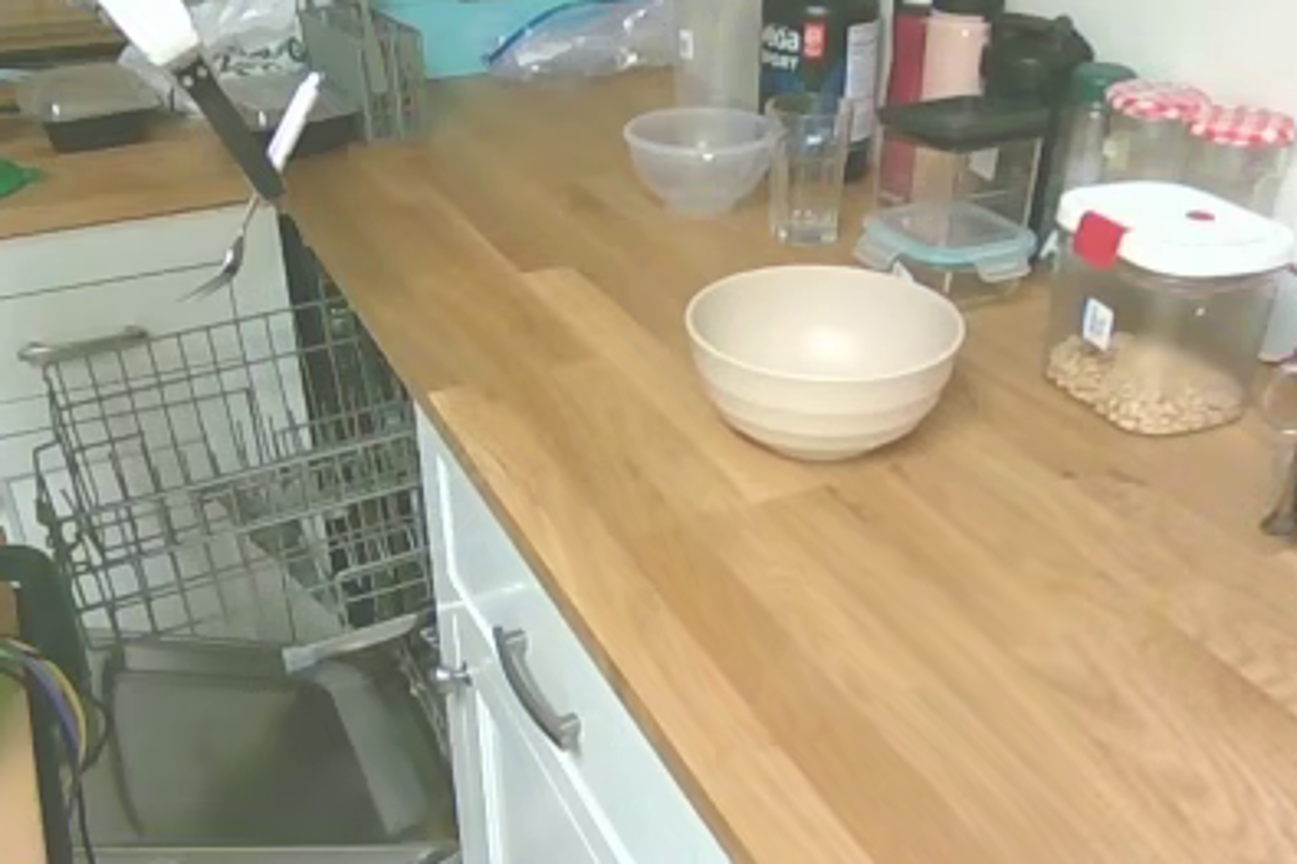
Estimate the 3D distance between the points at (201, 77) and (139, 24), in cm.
8.2
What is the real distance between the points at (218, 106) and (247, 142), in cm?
3.1
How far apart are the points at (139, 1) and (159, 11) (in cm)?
1.3
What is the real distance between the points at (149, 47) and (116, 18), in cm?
2.6
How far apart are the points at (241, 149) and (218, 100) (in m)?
0.037
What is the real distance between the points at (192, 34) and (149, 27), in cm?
2.6
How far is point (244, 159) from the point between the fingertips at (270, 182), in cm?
2.6
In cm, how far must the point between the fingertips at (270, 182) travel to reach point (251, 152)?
2.7
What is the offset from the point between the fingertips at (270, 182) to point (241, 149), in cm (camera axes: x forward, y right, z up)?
-2.1, -1.5, 2.0
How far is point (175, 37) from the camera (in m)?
0.812
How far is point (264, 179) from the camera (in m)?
0.923
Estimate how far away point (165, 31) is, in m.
0.809
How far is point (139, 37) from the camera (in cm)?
80.6
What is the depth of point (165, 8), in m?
0.808
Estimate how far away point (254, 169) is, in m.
0.919
